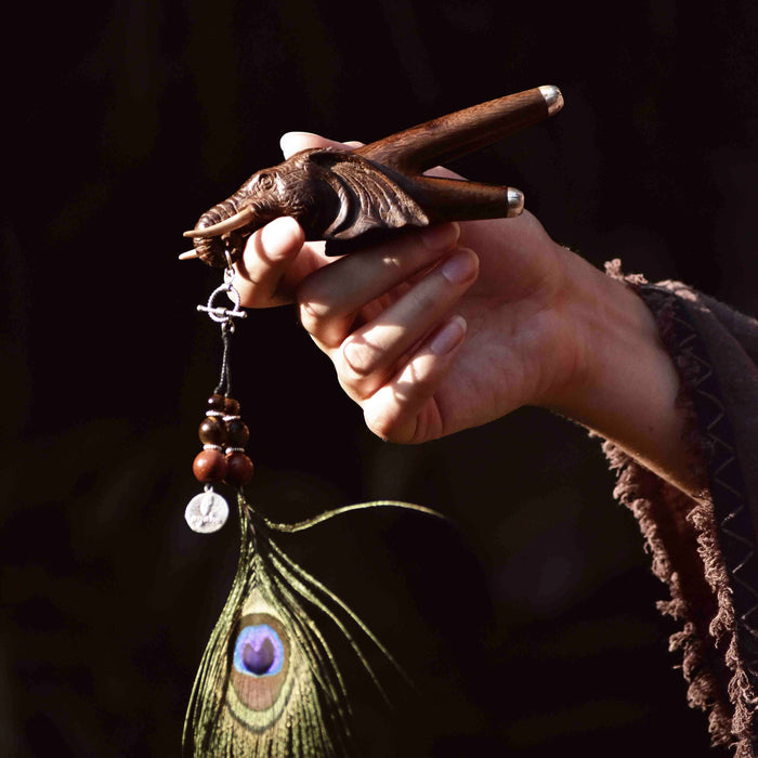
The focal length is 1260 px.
[request] Along the viewing direction, how far away is the beaded string, in cm? Return JSON.
[reply] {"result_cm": 33.3}
[request] How far is the wooden kuripe pipe at [376, 183] from point [296, 401], in cm? Return JSON.
[reply] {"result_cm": 17.8}
[request] how far past the wooden kuripe pipe at [376, 183] is point [296, 401], depth-wise
(in cm) Return JSON.
[reply] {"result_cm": 16.4}
